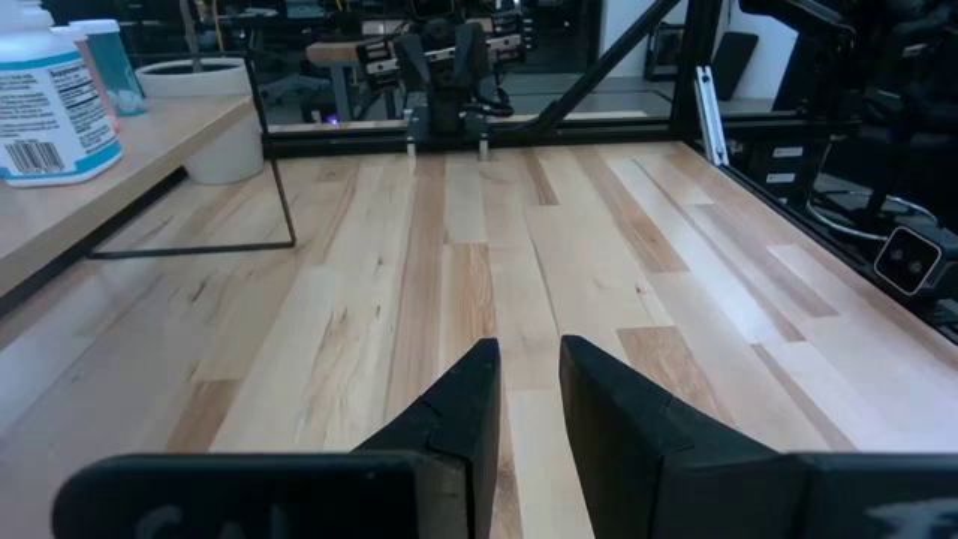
left/right shift for the white bottle (centimeters; positive means right): -21.4
the white bottle forward separation from the jaw tips along the gripper's pointing direction (centimeters): 14.1
